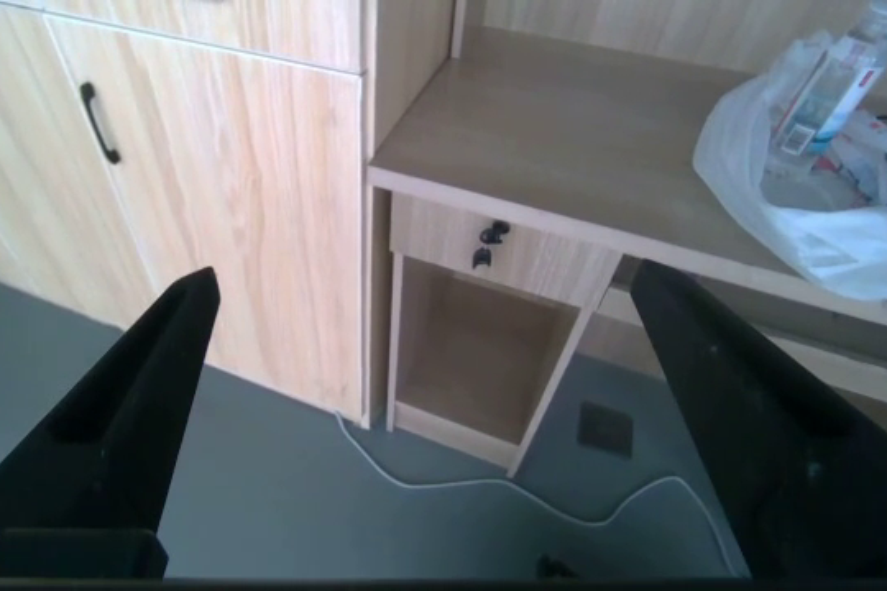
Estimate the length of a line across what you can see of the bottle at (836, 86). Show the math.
Real span ≈ 5.1 cm
Endpoints: (813, 70), (858, 103)
Span in the image = √((858 - 813)² + (103 - 70)²) = 56 px
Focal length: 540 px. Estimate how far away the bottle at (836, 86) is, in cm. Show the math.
Depth = focal length · real span / span in the image = 540 · 5.1 / 56 = 49.2 cm
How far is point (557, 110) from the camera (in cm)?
65.8
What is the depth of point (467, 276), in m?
1.089
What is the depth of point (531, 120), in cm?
64.3
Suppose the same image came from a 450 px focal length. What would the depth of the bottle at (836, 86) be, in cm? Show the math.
Depth = focal length · real span / span in the image = 450 · 5.1 / 56 = 41.0 cm
